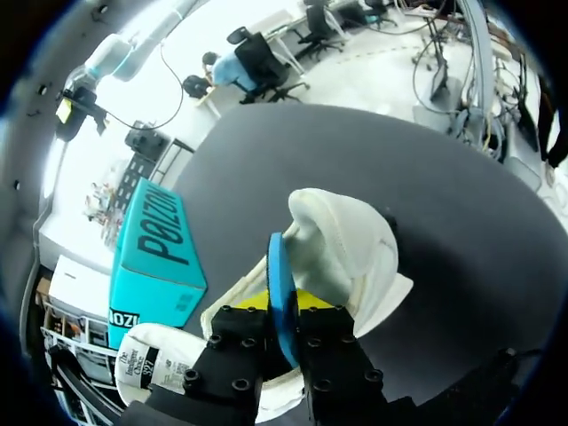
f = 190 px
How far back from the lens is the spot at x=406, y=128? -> 0.183 metres
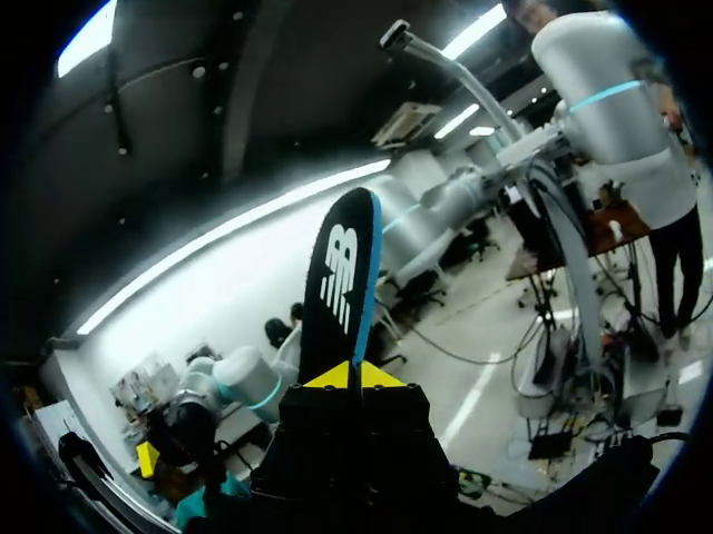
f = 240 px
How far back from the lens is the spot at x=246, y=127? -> 1.841 metres
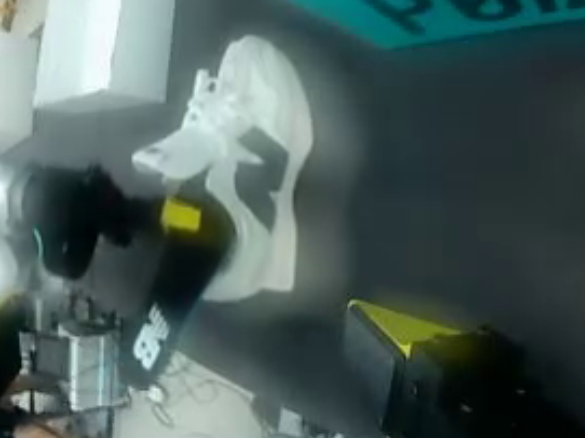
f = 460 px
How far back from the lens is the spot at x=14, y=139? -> 1.171 metres
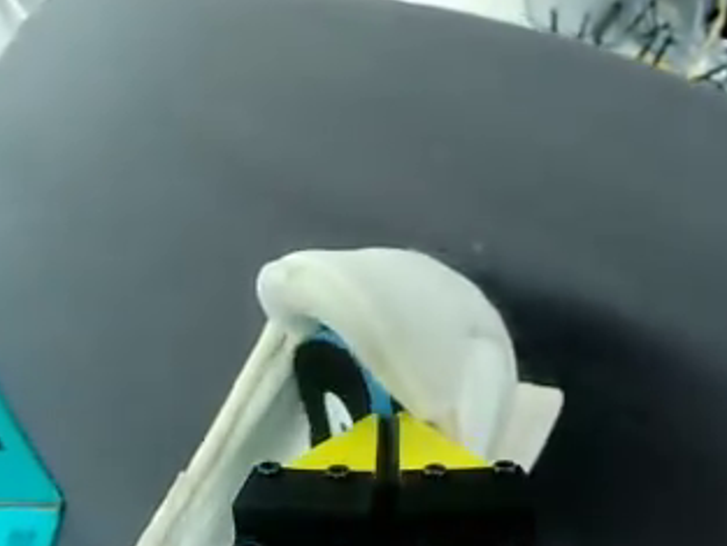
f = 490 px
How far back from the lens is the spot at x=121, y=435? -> 0.250 metres
